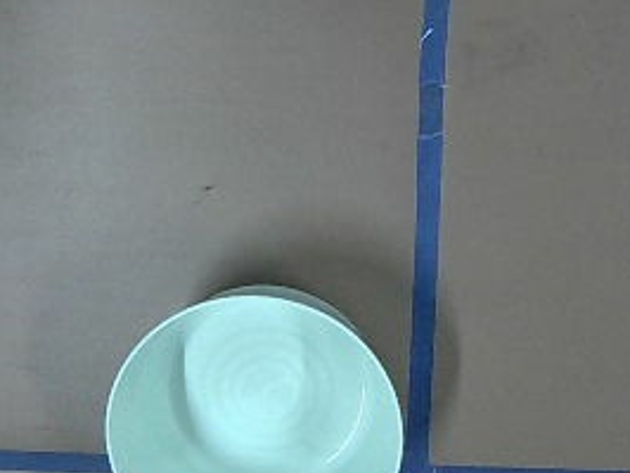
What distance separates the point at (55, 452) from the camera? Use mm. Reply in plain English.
It's about 512mm away.
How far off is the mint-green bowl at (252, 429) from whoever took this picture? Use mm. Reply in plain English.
Maybe 500mm.
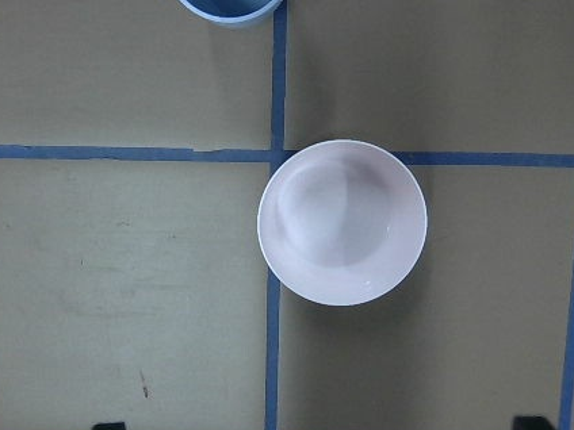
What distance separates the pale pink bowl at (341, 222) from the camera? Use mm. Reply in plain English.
It's about 487mm away.
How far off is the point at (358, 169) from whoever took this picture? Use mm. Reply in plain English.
Maybe 471mm.
